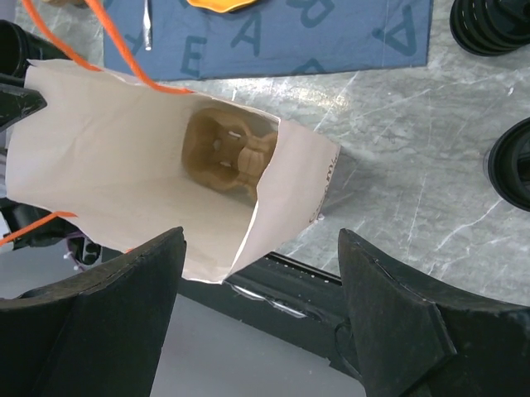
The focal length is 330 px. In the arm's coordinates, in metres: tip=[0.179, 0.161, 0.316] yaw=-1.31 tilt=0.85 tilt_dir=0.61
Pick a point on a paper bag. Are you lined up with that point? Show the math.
Paper bag: pixel (96, 156)
Spot straight below the gripper: (355, 189)
Gap right in the image ≈ -0.214 m
Gap up in the image ≈ 0.042 m
Image right, in the arm's axes = (cos(yaw), sin(yaw)) = (cos(-1.31), sin(-1.31)) = (0.258, -0.966)
Image up, in the arm's axes = (-sin(yaw), cos(yaw)) = (0.966, 0.258)
Move = gap right × image right + gap up × image up = -0.214 × (0.258, -0.966) + 0.042 × (0.966, 0.258) = (-0.015, 0.218) m
Goal = tip + move = (0.179, 0.161) + (-0.015, 0.218) = (0.164, 0.379) m
Distance to move = √((-0.015)² + 0.218²) = 0.219 m
Lined up (within 0.02 m)? 0.219 ≥ 0.02, so no
